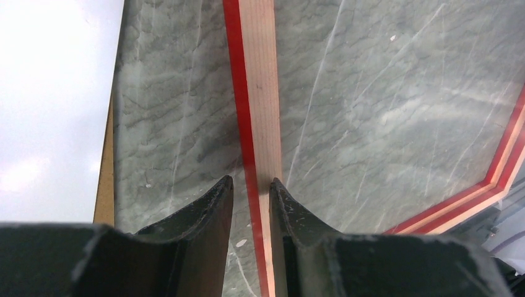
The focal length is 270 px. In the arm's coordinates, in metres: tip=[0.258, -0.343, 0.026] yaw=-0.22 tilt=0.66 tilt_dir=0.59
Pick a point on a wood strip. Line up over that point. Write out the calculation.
Wood strip: at (104, 204)
Where the gripper would land: (241, 171)
Error right in the picture ≈ -0.073 m
Error up in the picture ≈ -0.003 m
Picture right, in the arm's axes = (cos(yaw), sin(yaw)) = (cos(-0.22), sin(-0.22)) = (0.976, -0.218)
Picture up, in the arm's axes = (-sin(yaw), cos(yaw)) = (0.218, 0.976)
Move = error right * picture right + error up * picture up = -0.073 * (0.976, -0.218) + (-0.003) * (0.218, 0.976) = (-0.072, 0.013) m
New position = tip + move = (0.258, -0.343) + (-0.072, 0.013) = (0.186, -0.330) m
Length of the move = sqrt((-0.072)^2 + 0.013^2) = 0.073 m
Lined up to begin with (within 0.02 m)? 0.073 >= 0.02, so no
